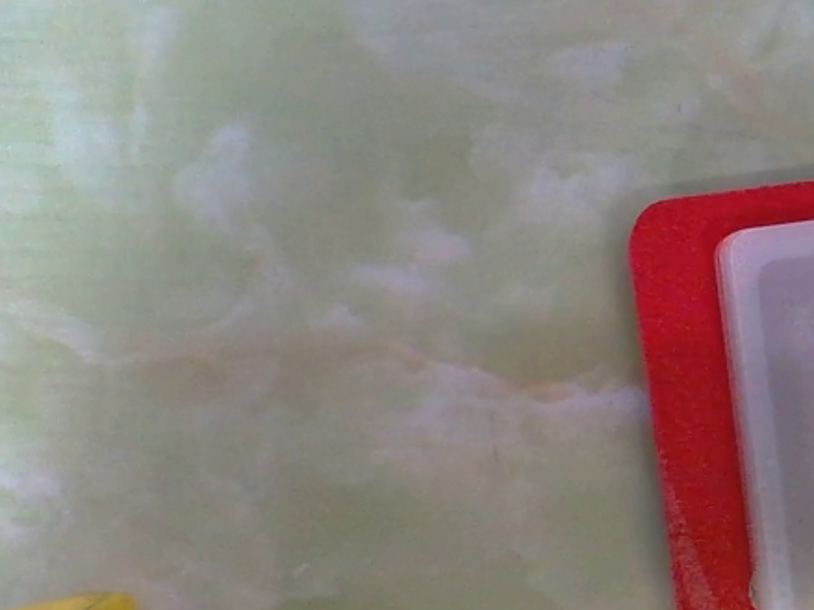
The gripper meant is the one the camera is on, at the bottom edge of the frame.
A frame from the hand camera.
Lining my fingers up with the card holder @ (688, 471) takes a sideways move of 2.6 centimeters to the right.
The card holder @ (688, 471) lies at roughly 10.2 centimeters from the camera.
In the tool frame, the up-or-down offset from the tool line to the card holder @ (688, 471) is 0.9 centimeters up.
